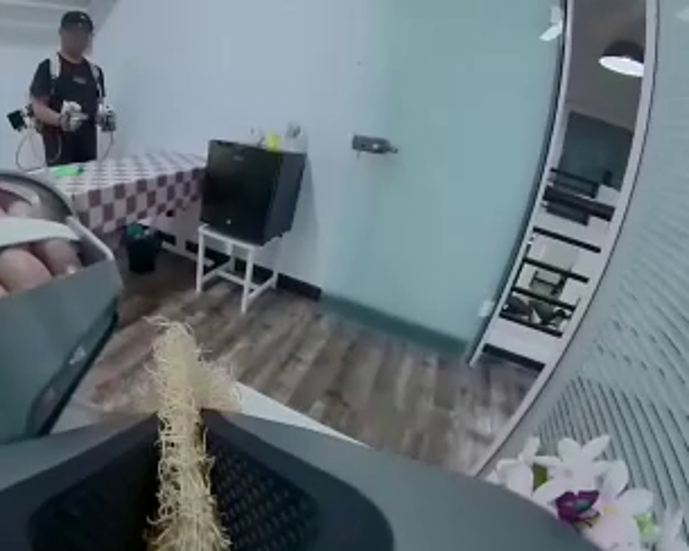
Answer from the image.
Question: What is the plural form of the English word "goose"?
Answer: The plural form of "goose" is "geese".

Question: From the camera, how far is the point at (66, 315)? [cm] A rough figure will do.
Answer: 7

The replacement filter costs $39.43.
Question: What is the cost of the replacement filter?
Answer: The replacement filter costs $39.43.

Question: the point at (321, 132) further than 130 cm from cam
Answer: yes

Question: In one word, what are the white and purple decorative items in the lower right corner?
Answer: Flowers

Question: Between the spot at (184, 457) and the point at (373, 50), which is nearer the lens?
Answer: spot at (184, 457)

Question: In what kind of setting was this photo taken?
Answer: The photo was taken in an indoor room with wood-look flooring and pale walls.

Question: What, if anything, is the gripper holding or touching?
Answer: A bundle of pale yellow, stringy material is between the jaws of the gripper.

